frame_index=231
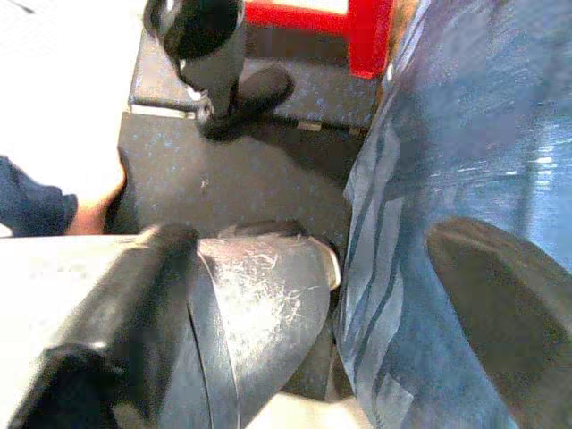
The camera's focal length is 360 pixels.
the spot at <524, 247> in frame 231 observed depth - 0.075 m
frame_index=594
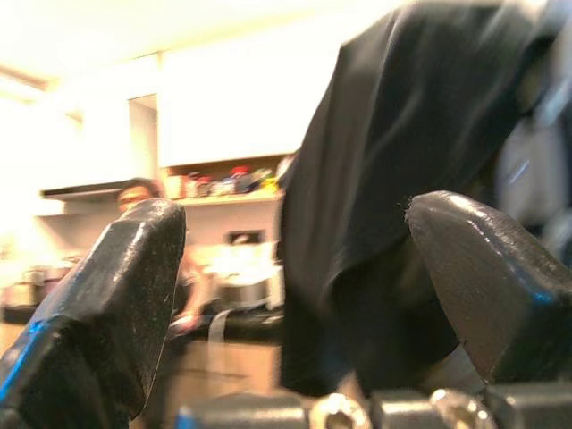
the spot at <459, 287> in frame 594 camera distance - 0.079 m
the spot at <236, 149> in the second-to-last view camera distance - 0.652 m
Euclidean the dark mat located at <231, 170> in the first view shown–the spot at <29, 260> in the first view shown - 0.557 m
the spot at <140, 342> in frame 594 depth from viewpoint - 0.067 m
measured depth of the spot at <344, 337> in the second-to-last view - 0.391 m
